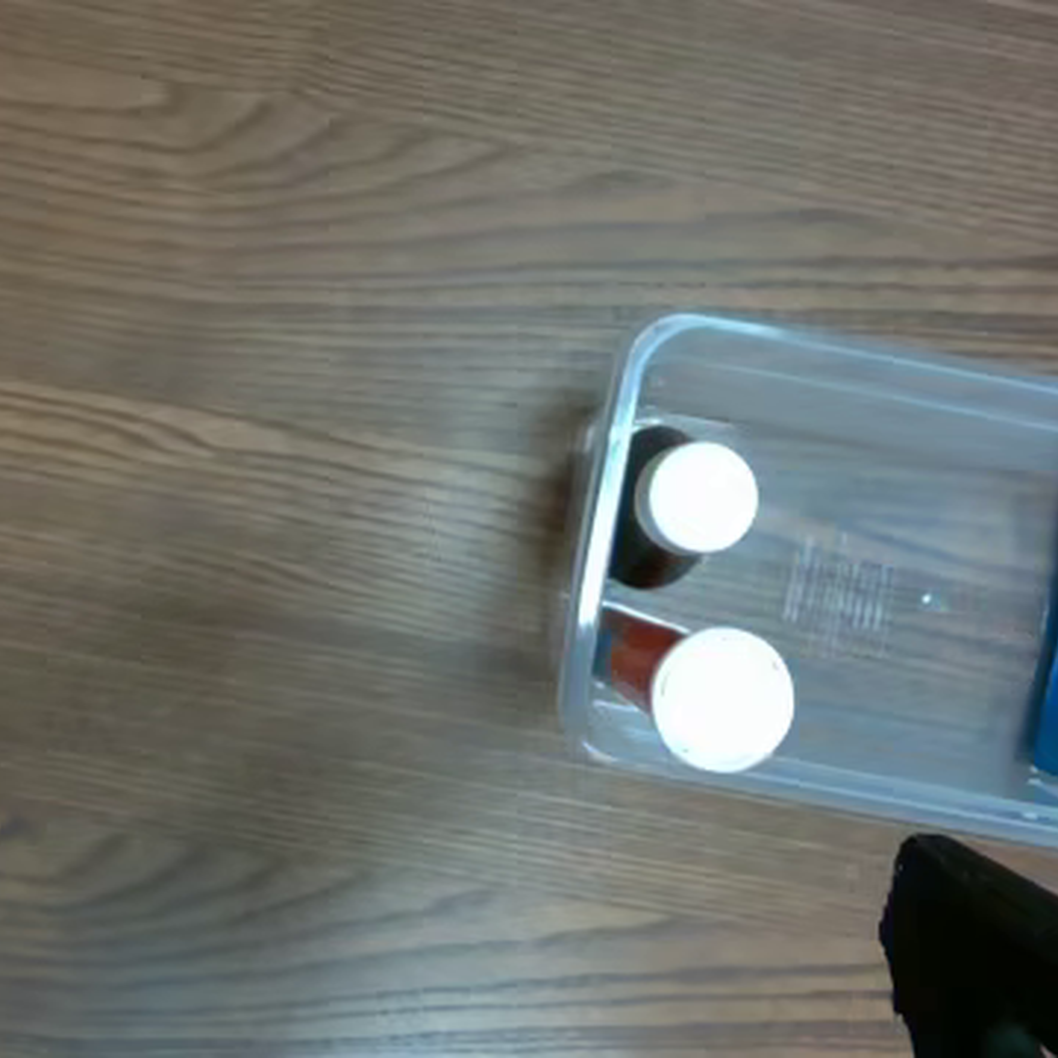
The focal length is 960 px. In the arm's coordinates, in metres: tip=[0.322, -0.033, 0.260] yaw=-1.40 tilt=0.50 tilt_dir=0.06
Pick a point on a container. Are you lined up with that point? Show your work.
Container: at (924, 456)
Spot straight below the gripper: (381, 646)
Error right in the picture ≈ 0.213 m
Error up in the picture ≈ 0.077 m
Picture right, in the arm's axes = (cos(yaw), sin(yaw)) = (cos(-1.40), sin(-1.40)) = (0.170, -0.985)
Picture up, in the arm's axes = (-sin(yaw), cos(yaw)) = (0.985, 0.170)
Move = error right × picture right + error up × picture up = 0.213 × (0.170, -0.985) + 0.077 × (0.985, 0.170) = (0.112, -0.197) m
New position = tip + move = (0.322, -0.033) + (0.112, -0.197) = (0.434, -0.230) m
Distance to move = √(0.112² + (-0.197)²) = 0.227 m
Lined up (within 0.02 m)? 0.227 ≥ 0.02, so no
